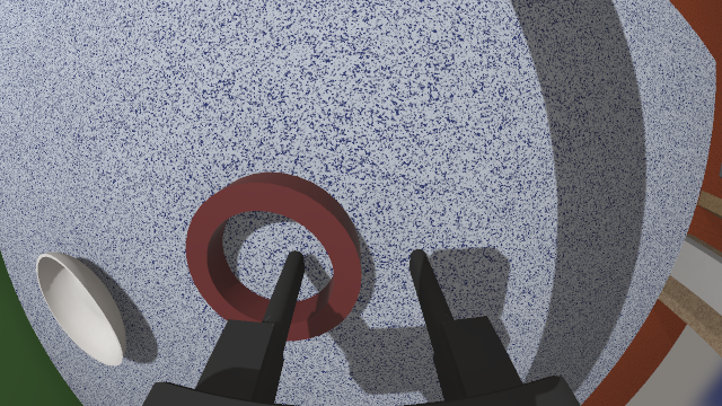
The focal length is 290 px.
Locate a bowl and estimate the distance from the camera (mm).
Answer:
[81,307], 189 mm

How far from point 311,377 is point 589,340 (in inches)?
11.51

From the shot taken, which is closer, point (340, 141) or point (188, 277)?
point (340, 141)

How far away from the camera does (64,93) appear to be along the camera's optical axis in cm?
13.0

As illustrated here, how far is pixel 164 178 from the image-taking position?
156 millimetres

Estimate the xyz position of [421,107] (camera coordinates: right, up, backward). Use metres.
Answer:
(0.033, 0.052, -0.147)

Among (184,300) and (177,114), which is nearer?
(177,114)

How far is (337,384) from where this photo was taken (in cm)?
21.6

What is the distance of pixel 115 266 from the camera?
17.8 centimetres

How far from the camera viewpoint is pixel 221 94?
5.57 inches

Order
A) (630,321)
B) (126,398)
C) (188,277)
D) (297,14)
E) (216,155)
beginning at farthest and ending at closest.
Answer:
(126,398)
(630,321)
(188,277)
(216,155)
(297,14)

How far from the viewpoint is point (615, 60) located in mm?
131

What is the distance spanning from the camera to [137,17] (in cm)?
12.0

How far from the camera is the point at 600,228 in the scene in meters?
0.17

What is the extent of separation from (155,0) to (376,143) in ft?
0.58

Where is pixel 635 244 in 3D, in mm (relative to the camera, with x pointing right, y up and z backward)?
(261, -39, -180)

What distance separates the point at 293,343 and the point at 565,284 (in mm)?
226

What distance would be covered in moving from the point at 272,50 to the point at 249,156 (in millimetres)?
61
